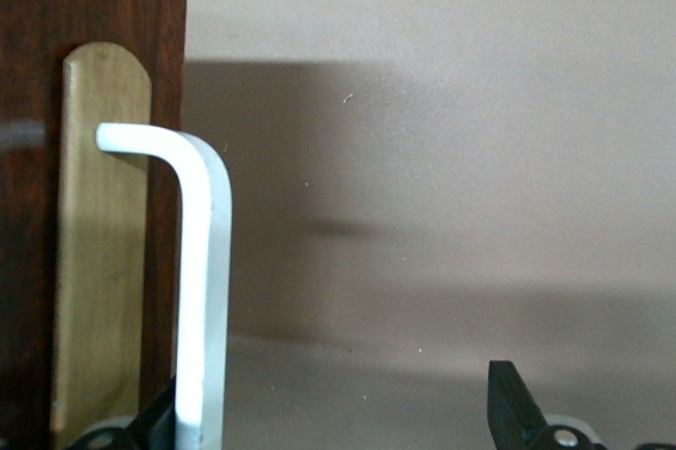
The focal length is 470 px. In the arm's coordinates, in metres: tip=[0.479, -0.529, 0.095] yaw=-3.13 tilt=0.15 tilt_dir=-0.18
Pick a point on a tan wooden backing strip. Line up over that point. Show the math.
Tan wooden backing strip: pixel (108, 86)
Spot straight below the gripper: (393, 295)
Gap right in the picture ≈ -0.054 m
Gap up in the picture ≈ 0.096 m
Picture right, in the arm's axes = (cos(yaw), sin(yaw)) = (cos(-3.13), sin(-3.13)) = (-1.000, -0.012)
Picture up, in the arm's axes = (-sin(yaw), cos(yaw)) = (0.012, -1.000)
Move = gap right × picture right + gap up × picture up = -0.054 × (-1.000, -0.012) + 0.096 × (0.012, -1.000) = (0.055, -0.095) m
Goal = tip + move = (0.479, -0.529) + (0.055, -0.095) = (0.534, -0.624) m
Distance to move = √(0.055² + (-0.095)²) = 0.110 m
Already lined up (within 0.02 m)? 0.110 ≥ 0.02, so no
